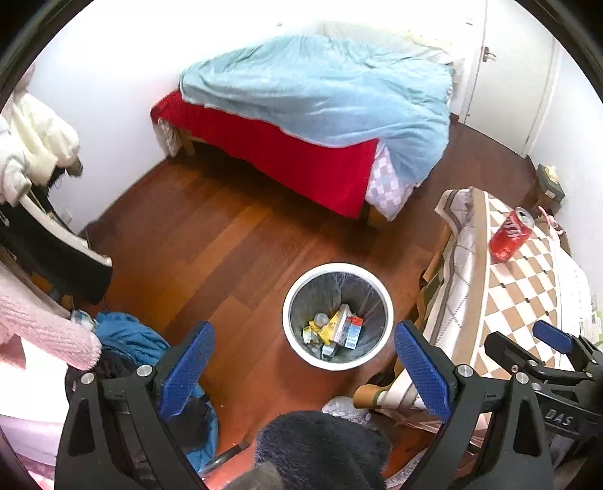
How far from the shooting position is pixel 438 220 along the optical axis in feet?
3.242

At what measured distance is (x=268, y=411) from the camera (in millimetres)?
591

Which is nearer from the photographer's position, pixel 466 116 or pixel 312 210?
pixel 312 210

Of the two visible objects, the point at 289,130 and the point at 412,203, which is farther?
the point at 412,203

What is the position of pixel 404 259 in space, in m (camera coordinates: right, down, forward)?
(0.409, 0.014, 0.878)

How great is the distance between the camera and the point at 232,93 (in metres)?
0.740

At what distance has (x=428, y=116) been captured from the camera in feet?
1.630

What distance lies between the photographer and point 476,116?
63.39 inches

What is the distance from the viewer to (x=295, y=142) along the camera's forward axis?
2.524 feet

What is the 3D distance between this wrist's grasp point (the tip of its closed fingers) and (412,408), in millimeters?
280

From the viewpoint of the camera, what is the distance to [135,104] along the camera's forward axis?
2.961ft

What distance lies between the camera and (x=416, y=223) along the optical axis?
0.980 meters

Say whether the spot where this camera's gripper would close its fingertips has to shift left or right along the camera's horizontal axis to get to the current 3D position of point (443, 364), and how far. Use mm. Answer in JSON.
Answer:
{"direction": "right", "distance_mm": 57}

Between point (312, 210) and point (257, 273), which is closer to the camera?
point (257, 273)

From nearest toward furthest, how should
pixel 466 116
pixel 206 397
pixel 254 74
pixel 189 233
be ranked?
pixel 206 397, pixel 254 74, pixel 189 233, pixel 466 116

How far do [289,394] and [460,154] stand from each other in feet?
6.294

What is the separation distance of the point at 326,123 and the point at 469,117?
2.307 metres

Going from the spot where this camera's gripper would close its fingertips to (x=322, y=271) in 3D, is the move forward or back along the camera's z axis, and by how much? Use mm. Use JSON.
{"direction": "forward", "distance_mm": 423}

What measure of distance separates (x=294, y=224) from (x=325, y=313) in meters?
0.459

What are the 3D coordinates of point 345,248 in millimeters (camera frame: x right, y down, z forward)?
(165, -30, 918)

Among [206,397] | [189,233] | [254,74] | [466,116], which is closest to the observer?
[206,397]

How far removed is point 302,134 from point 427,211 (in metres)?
0.728

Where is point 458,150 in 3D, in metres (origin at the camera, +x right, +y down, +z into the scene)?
(1.247, -0.847, 1.416)

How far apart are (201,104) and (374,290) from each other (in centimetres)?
114.0

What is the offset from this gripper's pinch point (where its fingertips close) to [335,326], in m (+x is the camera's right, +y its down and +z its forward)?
(0.092, 0.170, 0.510)

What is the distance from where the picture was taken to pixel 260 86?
26.10 inches

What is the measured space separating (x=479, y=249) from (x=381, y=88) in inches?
23.48
